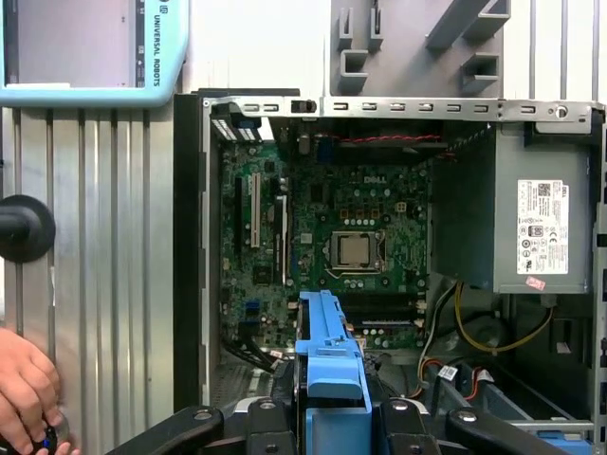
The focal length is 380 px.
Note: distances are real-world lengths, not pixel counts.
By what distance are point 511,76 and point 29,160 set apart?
60.4cm

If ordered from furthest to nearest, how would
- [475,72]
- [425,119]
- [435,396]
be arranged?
1. [475,72]
2. [435,396]
3. [425,119]

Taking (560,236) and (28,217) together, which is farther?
(28,217)

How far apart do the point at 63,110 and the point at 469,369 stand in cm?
57.0

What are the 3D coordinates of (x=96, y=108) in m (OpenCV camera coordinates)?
(-0.252, -0.152, 0.455)

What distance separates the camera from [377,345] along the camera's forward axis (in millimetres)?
444

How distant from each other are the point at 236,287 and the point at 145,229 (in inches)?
5.31

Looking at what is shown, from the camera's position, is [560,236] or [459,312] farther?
[459,312]

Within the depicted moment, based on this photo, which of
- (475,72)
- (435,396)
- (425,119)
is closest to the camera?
(425,119)

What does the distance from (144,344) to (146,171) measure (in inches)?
8.46

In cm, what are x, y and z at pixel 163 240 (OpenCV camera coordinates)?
(-17.0, 0.9, 46.0)

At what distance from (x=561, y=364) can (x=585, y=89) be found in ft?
1.118

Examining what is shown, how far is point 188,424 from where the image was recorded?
3.92 inches

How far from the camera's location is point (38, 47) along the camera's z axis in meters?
0.430

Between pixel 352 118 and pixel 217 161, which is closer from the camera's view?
pixel 352 118

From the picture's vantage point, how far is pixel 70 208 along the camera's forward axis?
0.459 metres

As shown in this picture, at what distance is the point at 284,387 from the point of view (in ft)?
0.421

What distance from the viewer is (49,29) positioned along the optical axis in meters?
0.429

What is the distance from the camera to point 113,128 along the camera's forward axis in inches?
18.14

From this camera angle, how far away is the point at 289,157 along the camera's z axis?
17.46 inches

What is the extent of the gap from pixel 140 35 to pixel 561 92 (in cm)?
50.9

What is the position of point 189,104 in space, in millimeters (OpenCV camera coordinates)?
(-86, -98, 285)

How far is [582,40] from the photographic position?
461 millimetres
